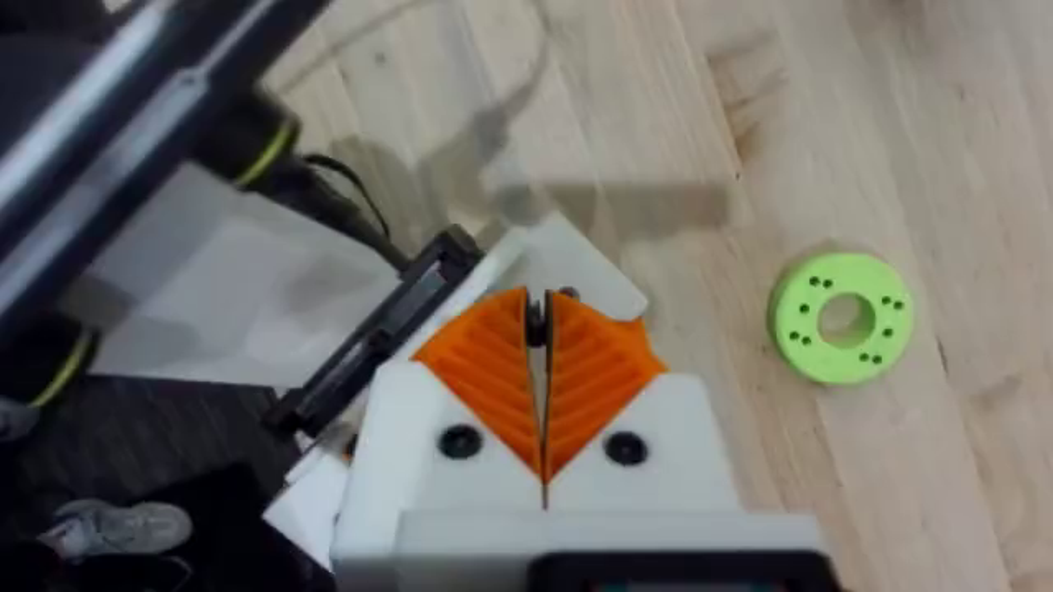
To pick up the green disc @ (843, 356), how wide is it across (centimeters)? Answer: About 9.1 cm, judging by the image.
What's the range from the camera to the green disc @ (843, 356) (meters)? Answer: About 0.397 m from the camera.
